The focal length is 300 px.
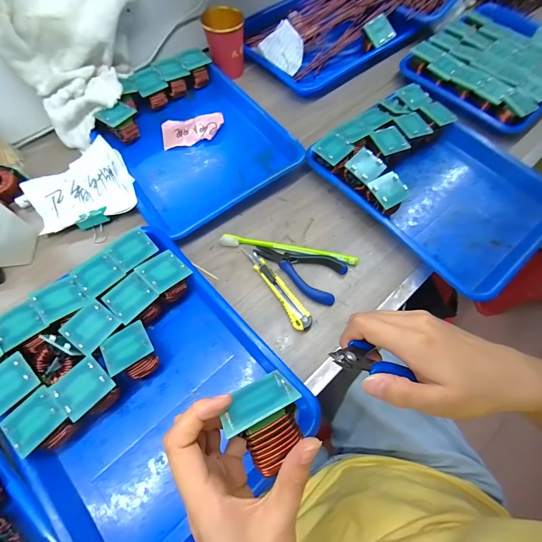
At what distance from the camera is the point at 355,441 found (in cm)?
43.0

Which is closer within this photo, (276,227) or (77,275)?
(77,275)

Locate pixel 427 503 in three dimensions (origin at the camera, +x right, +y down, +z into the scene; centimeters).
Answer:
(16.1, 24.0, 29.3)

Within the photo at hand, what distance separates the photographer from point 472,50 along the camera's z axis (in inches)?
23.98

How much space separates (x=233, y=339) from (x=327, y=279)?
0.144 metres

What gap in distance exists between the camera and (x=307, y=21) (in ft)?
2.131

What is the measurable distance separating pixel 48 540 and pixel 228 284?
11.68 inches

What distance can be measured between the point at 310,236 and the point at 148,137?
325 millimetres

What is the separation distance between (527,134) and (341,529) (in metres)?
0.742

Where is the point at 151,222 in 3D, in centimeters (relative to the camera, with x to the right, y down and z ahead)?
(-16.1, -6.4, 42.5)

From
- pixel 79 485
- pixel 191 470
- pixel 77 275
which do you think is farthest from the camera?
pixel 77 275

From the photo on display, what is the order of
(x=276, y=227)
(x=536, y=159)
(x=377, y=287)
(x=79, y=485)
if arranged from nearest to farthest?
1. (x=79, y=485)
2. (x=377, y=287)
3. (x=276, y=227)
4. (x=536, y=159)

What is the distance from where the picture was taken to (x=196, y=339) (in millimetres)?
370

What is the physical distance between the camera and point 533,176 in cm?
45.9

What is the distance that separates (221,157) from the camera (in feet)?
1.658

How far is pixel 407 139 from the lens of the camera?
1.534 feet

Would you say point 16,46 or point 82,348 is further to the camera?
point 16,46

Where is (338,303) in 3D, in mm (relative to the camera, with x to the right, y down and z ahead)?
(88, 43, 386)

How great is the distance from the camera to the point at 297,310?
0.374 meters

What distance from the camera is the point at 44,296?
0.349 meters

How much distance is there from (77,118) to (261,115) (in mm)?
283

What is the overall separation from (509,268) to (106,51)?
647 mm
